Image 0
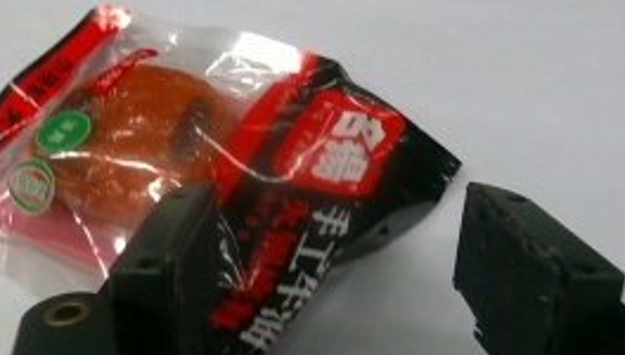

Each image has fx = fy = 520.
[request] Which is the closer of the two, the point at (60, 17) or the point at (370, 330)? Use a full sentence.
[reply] Between the point at (60, 17) and the point at (370, 330), the lens is nearest to the point at (370, 330).
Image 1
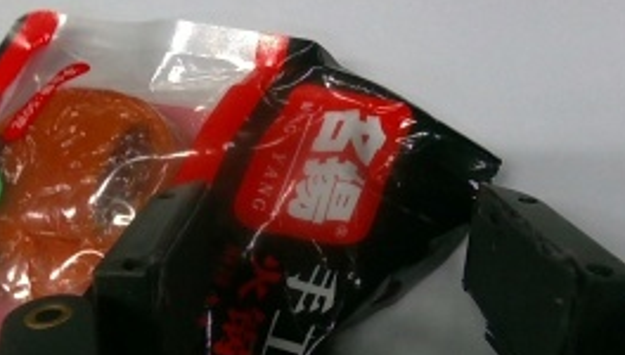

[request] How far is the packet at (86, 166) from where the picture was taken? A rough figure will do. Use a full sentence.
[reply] Along the camera's viewing axis, the packet at (86, 166) is 12 cm out.
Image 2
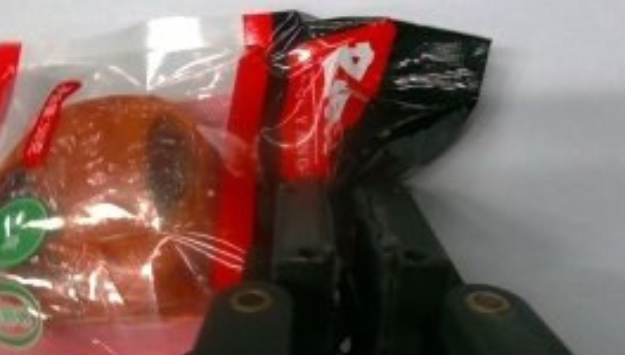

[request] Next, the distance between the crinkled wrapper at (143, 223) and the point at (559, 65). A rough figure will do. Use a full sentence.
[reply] Measured point to point, the crinkled wrapper at (143, 223) and the point at (559, 65) are 10 cm apart.
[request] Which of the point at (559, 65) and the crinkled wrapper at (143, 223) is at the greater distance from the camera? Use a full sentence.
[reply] Comparing how far the point at (559, 65) and the crinkled wrapper at (143, 223) are from the camera, the farther is the point at (559, 65).
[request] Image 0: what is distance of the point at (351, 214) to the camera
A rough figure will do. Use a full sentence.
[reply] The point at (351, 214) appears at a camera distance of 14 cm.
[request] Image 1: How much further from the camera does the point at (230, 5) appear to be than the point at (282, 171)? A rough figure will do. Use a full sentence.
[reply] The distance from the camera to the point at (230, 5) exceeds that to the point at (282, 171) by 6 cm.
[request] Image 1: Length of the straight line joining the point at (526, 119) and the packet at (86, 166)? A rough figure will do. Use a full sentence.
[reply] The 3D distance between the point at (526, 119) and the packet at (86, 166) comes to 11 cm.
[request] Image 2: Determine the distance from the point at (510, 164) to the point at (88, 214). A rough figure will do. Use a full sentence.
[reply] The estimated distance from the point at (88, 214) to the point at (510, 164) is 9 cm.
